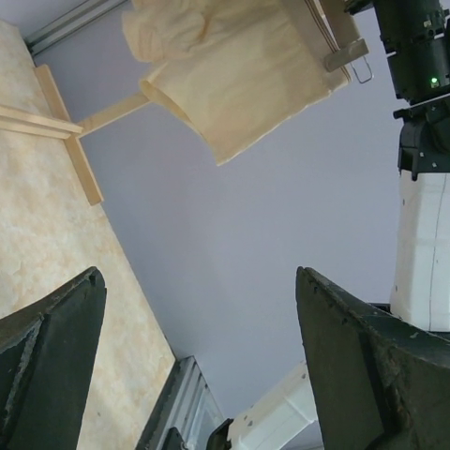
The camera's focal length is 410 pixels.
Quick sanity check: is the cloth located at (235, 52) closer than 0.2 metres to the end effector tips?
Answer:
no
